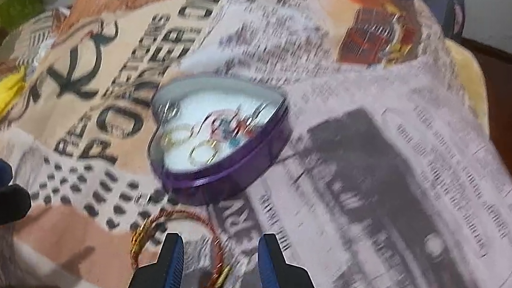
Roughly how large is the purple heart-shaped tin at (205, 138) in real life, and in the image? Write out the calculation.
Actual span ≈ 8.7 cm
Edge pixels: (155, 132), (283, 148)
Apparent span = sqrt((283 - 155)^2 + (148 - 132)^2) = 129 px
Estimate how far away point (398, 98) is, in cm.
20.9
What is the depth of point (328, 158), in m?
0.187
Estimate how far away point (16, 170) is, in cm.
19.6
